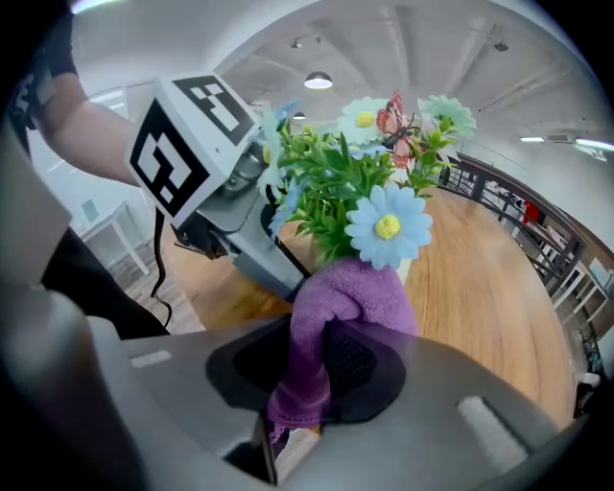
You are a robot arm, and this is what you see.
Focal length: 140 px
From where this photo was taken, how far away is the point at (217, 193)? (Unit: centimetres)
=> ~8.2 cm
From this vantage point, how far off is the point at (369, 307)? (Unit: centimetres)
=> ~8.6 cm
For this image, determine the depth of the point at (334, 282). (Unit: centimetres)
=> ~9.6 cm
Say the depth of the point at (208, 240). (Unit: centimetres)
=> ~9.0 cm
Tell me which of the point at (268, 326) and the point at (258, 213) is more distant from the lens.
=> the point at (258, 213)
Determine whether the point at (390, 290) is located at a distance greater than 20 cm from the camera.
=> no
